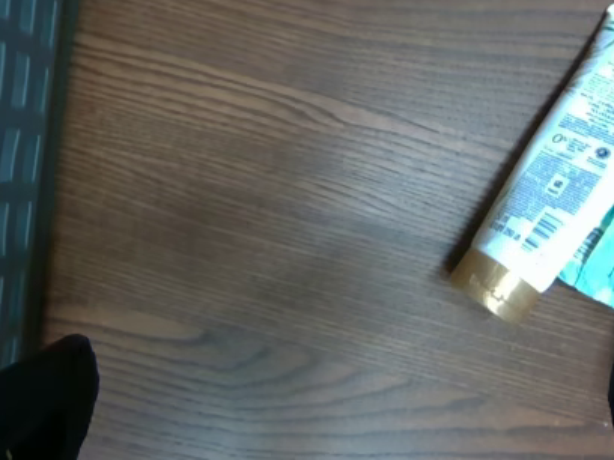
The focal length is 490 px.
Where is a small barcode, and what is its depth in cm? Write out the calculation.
Position in the image: (545, 227)
Endpoints: (524, 248), (554, 217)
Span in pixels = sqrt((554 - 524)^2 + (248 - 217)^2) = 43 px
Actual span ≈ 2.5 cm
Depth = focal length * actual span / span in pixels = 490 * 2.5 / 43 = 28.5 cm
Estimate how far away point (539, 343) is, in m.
0.317
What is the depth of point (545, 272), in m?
0.267
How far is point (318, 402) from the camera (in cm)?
31.1
